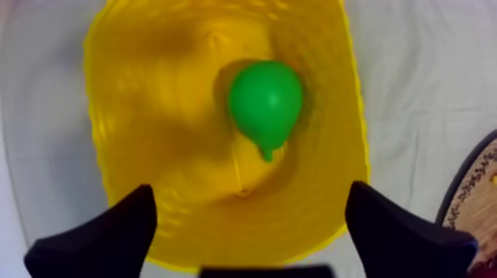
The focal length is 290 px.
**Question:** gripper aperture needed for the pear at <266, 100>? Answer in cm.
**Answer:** 6.6 centimeters

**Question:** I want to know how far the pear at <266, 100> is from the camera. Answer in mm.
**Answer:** 232 millimeters

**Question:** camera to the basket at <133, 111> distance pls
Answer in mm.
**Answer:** 233 millimeters

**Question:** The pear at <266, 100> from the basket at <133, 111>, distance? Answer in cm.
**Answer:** 11.4 centimeters

